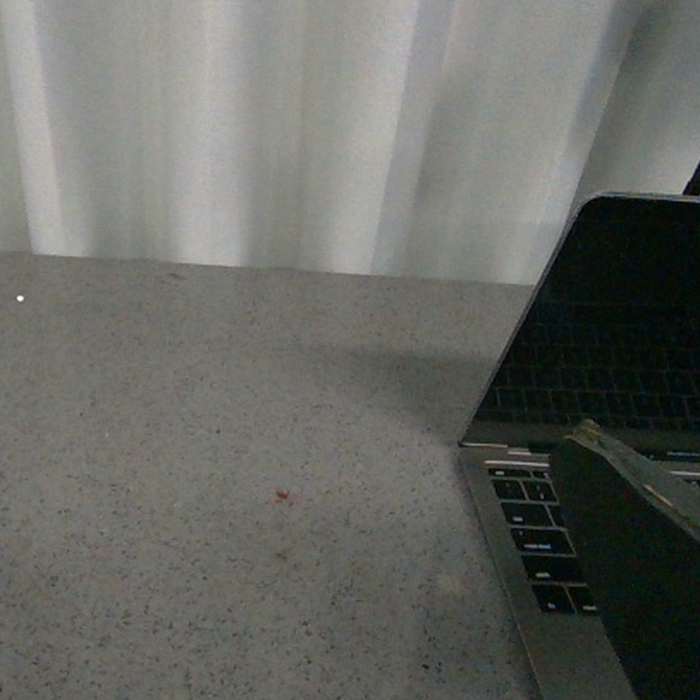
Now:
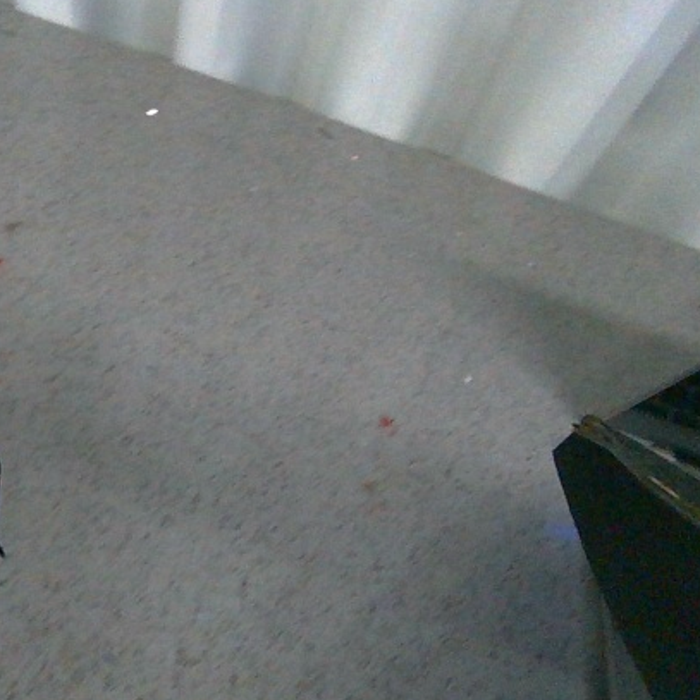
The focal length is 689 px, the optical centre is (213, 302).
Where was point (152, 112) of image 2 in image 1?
[20, 298]
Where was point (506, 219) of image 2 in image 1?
[347, 302]
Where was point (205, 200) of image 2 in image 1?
[83, 357]
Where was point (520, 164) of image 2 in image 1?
[345, 256]
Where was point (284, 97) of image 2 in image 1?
[135, 256]
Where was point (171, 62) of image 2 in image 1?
[30, 254]
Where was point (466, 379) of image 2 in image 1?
[344, 440]
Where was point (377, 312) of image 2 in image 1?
[254, 407]
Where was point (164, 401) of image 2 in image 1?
[79, 537]
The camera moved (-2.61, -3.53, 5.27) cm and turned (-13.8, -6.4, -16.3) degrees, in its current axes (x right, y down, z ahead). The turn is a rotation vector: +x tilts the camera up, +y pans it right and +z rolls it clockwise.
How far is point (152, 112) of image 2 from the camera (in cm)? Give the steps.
Same point in image 1: (20, 298)
Lens distortion: small
With the camera's turn undone = (20, 298) rotated by (13.8, 6.4, 16.3) degrees = (127, 88)
Parallax in x = 127 − 152 = -25 px
Pixels from centre = 127 − 213 = -86 px
Depth = (focal length × move right − pixels from centre × move ahead) ÷ parallax = (689 × (-2.61) − (-86) × 5.27) ÷ (-25) = (-1798.29 − (-453.22)) ÷ (-25) = -1345.07 ÷ (-25) = 53.8 cm
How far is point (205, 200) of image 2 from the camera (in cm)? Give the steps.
Same point in image 1: (83, 357)
Lens distortion: small
With the camera's turn undone = (83, 357) rotated by (13.8, 6.4, 16.3) degrees = (173, 164)
Parallax in y = 164 − 200 = -36 px
Pixels from centre = 164 − 302 = -138 px
Depth = (focal length × move down − pixels from centre × move ahead) ÷ parallax = (689 × (-3.53) − (-138) × 5.27) ÷ (-36) = (-2432.17 − (-727.26)) ÷ (-36) = -1704.91 ÷ (-36) = 47.4 cm
